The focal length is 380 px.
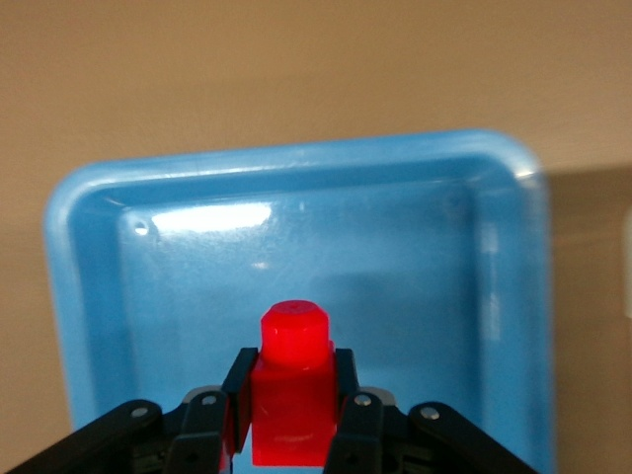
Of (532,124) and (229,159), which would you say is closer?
(229,159)

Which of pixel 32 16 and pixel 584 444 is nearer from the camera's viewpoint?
pixel 32 16

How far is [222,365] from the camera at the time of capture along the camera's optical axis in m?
0.24

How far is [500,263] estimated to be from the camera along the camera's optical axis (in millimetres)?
215

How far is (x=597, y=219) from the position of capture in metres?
0.23

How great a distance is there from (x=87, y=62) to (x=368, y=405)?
242 millimetres

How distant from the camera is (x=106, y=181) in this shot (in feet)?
0.66

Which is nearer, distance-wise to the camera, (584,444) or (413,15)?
(413,15)

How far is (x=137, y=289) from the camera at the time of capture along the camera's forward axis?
0.768 feet

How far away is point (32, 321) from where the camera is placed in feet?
0.78

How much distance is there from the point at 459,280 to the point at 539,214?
5.9 cm

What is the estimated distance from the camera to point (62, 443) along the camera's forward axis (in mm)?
98

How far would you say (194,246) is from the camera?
23.1 cm

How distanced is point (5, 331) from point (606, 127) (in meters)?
0.39

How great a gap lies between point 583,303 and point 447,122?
138 millimetres

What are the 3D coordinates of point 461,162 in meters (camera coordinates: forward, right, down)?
(0.201, 0.075, -0.042)

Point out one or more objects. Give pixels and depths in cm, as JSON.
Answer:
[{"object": "red block", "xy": [291, 381], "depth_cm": 13.8}]

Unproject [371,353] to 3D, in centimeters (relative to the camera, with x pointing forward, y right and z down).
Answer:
(23.6, 3.3, 6.9)
